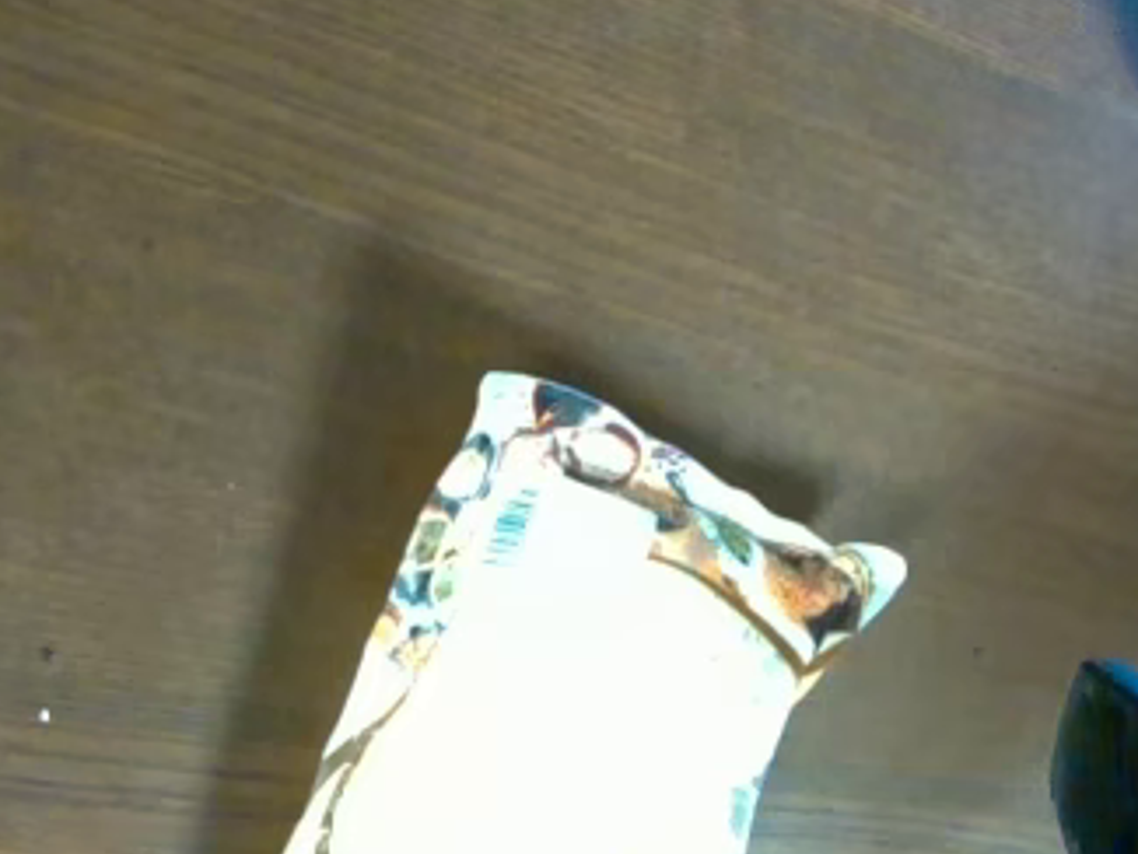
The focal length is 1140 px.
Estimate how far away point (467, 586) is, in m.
0.29
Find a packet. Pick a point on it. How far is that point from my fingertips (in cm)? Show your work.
Where the fingertips would meet: at (490, 733), depth ~ 9.5 cm
Packet: at (618, 621), depth ~ 30.6 cm
Ahead = object depth - fingertip depth = 30.6 - 9.5 = 21.1 cm
Right of the fingertips ~ 3.2 cm
Down from the fingertips ~ 4.4 cm
Straight-line distance = sqrt(ahead**2 + right**2 + down**2) = sqrt(21.1**2 + 3.2**2 + 4.4**2) = 21.8 cm
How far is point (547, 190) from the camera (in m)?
0.31
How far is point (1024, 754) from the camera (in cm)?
37.8
